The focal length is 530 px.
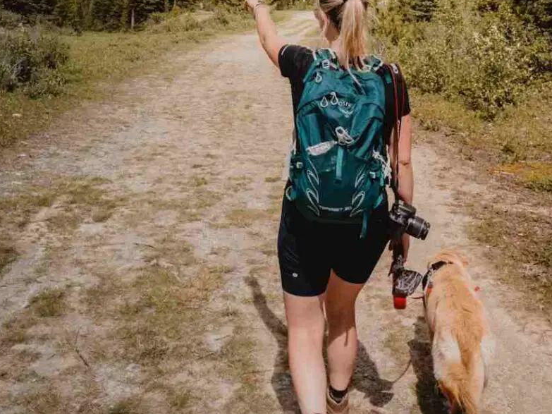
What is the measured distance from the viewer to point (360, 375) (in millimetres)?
3672

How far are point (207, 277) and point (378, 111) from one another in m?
3.04

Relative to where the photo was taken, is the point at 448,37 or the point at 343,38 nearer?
the point at 343,38

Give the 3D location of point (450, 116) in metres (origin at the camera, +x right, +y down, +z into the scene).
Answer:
(3.46, -1.81, 10.54)

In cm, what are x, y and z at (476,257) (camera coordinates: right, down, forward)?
(201, 51, 535)

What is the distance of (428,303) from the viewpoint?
3561mm

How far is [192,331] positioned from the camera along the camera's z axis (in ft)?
13.4

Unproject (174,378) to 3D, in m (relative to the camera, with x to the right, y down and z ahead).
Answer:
(-0.67, 1.13, 3.58)

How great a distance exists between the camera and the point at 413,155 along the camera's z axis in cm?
853

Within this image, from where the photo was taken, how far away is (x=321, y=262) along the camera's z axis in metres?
2.40

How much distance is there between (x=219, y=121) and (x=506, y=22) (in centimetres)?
874

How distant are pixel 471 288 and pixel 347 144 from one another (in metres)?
1.83

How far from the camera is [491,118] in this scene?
10420mm

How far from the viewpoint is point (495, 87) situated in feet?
35.8

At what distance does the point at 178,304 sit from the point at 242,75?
11414 millimetres

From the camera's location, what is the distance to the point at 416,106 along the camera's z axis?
11.4 metres

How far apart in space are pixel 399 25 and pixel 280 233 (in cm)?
1684

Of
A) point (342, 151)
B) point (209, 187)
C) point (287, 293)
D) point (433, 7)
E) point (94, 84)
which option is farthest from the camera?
point (433, 7)

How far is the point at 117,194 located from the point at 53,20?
49107mm

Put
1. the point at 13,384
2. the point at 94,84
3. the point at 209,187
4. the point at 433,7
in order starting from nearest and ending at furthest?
the point at 13,384 → the point at 209,187 → the point at 94,84 → the point at 433,7

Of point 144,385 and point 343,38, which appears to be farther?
point 144,385

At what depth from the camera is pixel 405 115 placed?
95.2 inches

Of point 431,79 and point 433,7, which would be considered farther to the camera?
point 433,7
